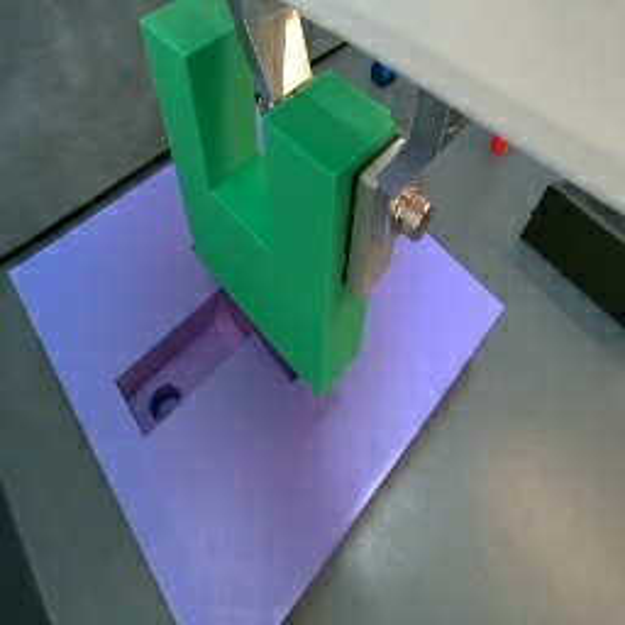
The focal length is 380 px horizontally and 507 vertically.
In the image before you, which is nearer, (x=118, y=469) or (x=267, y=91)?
(x=267, y=91)

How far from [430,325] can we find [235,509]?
0.143 m

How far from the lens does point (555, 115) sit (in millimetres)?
60

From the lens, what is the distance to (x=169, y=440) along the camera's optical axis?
20.5cm

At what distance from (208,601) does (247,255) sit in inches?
4.76

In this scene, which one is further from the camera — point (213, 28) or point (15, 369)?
point (15, 369)

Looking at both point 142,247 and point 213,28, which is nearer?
point 213,28

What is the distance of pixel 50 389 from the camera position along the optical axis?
0.892 ft

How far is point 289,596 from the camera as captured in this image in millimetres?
177

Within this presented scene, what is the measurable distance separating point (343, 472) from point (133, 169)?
0.289m

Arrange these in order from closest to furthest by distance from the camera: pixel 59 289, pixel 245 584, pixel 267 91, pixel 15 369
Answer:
pixel 267 91
pixel 245 584
pixel 59 289
pixel 15 369

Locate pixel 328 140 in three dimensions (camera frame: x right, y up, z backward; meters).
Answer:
(0.007, 0.039, -0.113)

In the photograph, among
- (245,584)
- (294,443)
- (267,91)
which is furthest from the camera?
(294,443)

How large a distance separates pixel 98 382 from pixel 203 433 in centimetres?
6.7

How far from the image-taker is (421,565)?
23.3 cm

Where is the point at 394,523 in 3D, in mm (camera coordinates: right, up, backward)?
(57, -100, -243)

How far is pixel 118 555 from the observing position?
0.229m

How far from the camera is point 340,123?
11.7 cm

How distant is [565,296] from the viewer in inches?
12.79

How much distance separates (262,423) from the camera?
8.34 inches

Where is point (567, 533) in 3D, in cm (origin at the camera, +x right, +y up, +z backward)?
(16.9, -10.6, -24.4)

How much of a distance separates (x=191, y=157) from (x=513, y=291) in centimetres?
27.9

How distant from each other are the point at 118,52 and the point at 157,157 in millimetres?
73
